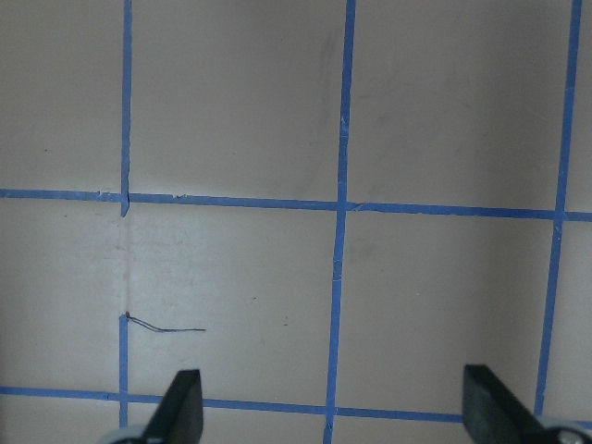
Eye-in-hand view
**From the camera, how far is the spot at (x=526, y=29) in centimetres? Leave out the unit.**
45.0

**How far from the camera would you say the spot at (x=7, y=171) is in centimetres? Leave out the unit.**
48.7

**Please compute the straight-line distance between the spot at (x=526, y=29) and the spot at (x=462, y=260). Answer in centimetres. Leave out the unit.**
25.5

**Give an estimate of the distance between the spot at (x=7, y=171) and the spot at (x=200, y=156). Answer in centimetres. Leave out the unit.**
22.4

